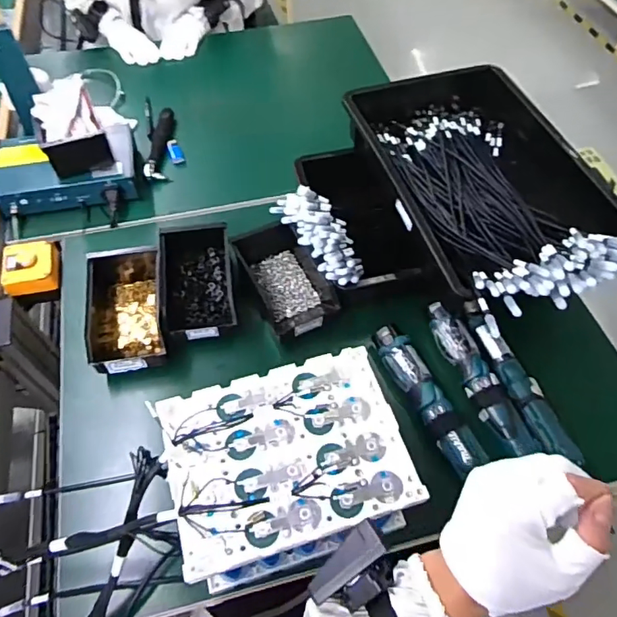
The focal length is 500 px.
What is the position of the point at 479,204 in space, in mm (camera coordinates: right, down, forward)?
(258, -157, 754)

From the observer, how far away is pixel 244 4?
4.080 feet

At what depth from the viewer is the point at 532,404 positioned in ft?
2.15

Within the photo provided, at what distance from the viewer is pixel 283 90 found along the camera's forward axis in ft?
3.68

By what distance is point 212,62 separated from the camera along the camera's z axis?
1.17 metres

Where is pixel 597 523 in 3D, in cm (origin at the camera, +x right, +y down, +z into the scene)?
(18.4, 13.6, 31.8)

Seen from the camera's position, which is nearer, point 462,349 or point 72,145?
point 462,349

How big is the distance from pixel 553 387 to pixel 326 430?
1.352 ft

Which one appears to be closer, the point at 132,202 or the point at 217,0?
the point at 132,202

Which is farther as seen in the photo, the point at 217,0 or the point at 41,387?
the point at 217,0

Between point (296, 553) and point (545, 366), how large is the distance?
0.46 m

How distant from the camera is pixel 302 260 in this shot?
32.10 inches

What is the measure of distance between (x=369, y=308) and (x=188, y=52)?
2.706 ft

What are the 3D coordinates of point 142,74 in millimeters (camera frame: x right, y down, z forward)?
(-376, -528, 1129)

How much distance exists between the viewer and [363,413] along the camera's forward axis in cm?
53.4

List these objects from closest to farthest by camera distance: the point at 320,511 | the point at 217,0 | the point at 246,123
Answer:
the point at 320,511 < the point at 246,123 < the point at 217,0

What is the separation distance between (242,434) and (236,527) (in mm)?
89

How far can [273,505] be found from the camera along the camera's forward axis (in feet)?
1.57

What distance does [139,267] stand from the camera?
78.6 cm

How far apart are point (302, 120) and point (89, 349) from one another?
0.67 m

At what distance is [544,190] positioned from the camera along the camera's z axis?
4.991 feet

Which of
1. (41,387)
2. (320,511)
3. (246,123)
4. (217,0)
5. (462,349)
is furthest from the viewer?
(217,0)

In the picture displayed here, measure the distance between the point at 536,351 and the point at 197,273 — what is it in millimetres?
536
